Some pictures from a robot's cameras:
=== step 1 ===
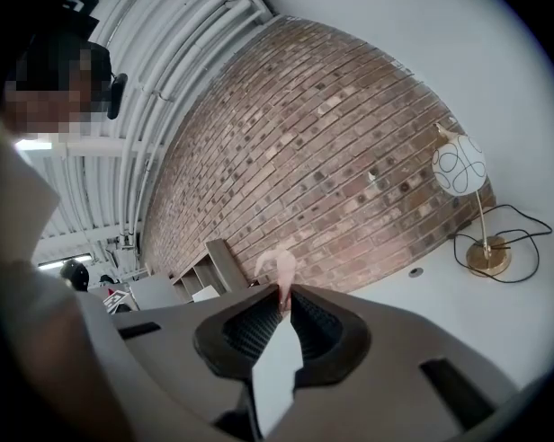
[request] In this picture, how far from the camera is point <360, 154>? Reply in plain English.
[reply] Roughly 0.440 m.
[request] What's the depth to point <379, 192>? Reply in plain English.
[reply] I'd estimate 0.429 m.
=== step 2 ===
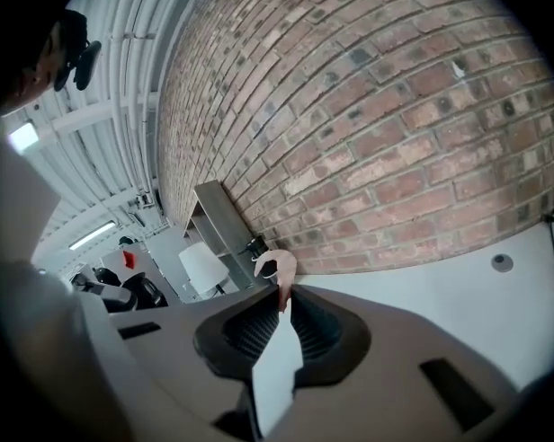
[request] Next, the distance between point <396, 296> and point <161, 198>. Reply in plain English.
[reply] Around 3.929 m.
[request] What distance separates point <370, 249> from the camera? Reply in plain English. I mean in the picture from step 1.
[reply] Approximately 0.469 m.
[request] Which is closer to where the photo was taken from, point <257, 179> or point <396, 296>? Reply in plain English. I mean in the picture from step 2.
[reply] Closer: point <396, 296>
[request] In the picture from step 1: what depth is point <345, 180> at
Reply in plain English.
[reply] Estimated at 0.482 m.
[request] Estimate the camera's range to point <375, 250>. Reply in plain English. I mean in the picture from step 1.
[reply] 0.461 m or so.
